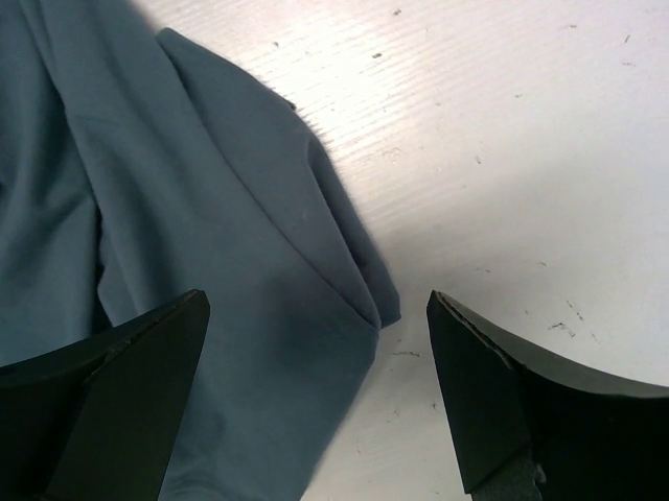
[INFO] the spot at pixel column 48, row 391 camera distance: 2.6 in
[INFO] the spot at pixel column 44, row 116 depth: 7.9 in
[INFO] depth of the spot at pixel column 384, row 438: 9.8 in
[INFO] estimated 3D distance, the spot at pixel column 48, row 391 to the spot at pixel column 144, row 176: 5.7 in
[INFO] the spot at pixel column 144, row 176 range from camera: 7.5 in
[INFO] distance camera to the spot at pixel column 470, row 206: 8.5 in
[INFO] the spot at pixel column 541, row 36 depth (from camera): 7.8 in
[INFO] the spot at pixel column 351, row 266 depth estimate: 7.7 in
